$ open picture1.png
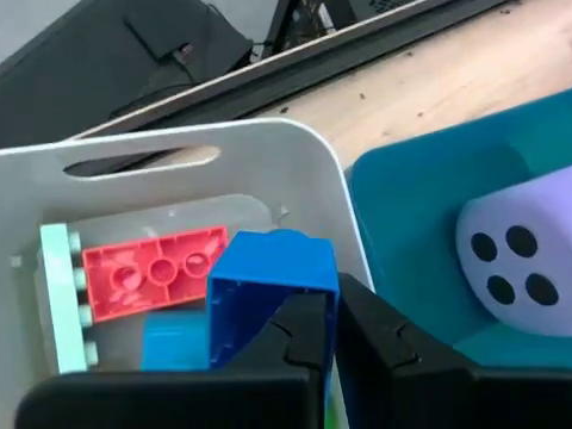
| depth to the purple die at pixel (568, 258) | 7 inches |
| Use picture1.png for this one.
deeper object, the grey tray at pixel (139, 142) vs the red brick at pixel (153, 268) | the red brick |
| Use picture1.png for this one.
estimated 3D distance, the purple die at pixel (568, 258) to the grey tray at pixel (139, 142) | 7 inches |
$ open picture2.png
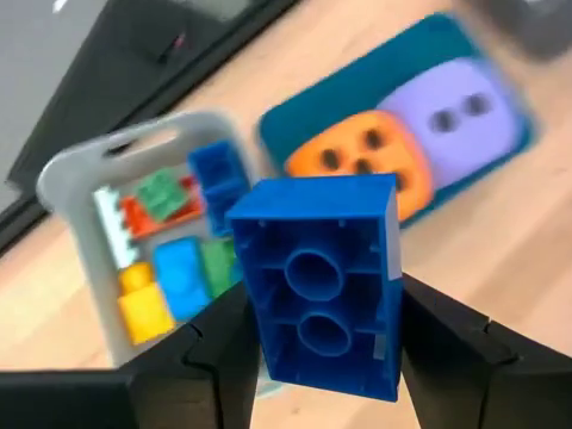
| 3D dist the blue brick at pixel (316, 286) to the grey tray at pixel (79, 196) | 10 inches |
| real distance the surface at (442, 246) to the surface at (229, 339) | 12 inches |
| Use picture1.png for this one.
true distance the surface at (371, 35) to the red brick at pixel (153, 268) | 8 inches |
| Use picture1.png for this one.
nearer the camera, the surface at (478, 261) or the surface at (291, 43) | the surface at (478, 261) |
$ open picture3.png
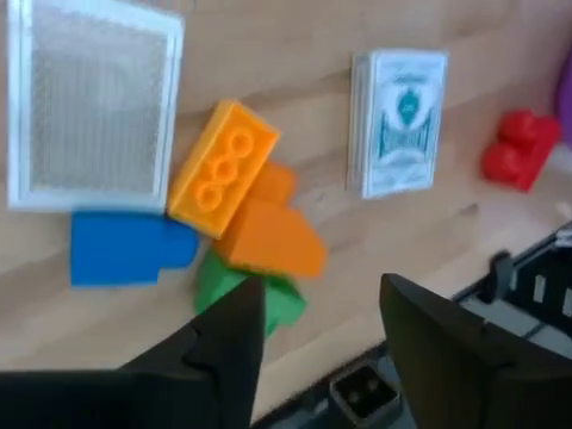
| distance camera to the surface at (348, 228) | 11 inches |
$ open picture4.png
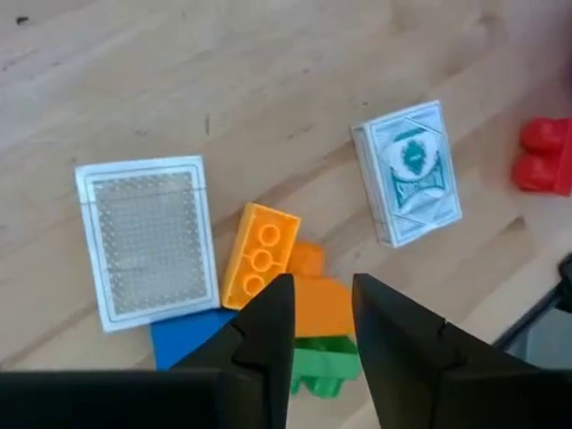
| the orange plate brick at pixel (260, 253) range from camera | 9 inches |
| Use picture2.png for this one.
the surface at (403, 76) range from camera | 12 inches |
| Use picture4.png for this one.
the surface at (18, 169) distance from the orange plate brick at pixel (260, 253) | 5 inches |
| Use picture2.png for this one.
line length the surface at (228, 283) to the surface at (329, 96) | 6 inches |
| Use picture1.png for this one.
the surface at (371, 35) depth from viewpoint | 10 inches |
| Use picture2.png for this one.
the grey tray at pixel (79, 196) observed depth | 11 inches |
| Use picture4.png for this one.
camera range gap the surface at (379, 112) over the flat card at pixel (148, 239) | 3 inches |
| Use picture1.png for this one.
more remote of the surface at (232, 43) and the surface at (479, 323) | the surface at (232, 43) |
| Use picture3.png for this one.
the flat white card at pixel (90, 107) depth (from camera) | 6 inches |
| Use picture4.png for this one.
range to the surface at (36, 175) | 8 inches |
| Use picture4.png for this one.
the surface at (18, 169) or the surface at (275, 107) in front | the surface at (18, 169) |
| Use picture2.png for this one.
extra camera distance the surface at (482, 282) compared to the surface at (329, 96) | 2 inches |
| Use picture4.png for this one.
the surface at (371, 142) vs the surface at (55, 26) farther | the surface at (371, 142) |
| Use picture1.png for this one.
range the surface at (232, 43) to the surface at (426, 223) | 20 inches |
